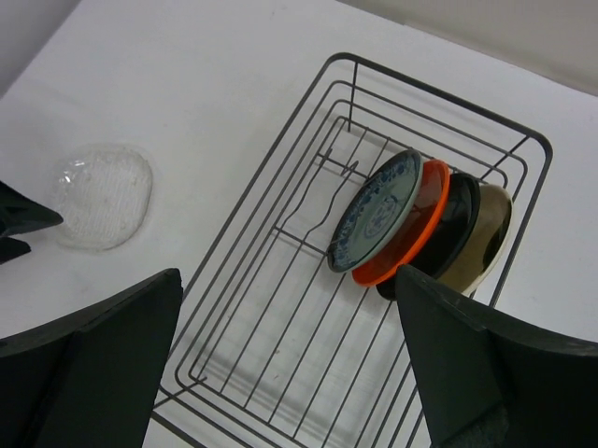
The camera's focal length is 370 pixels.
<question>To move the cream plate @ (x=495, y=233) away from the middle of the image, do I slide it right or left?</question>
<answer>right</answer>
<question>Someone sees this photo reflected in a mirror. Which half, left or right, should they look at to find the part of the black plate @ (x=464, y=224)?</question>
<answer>left</answer>
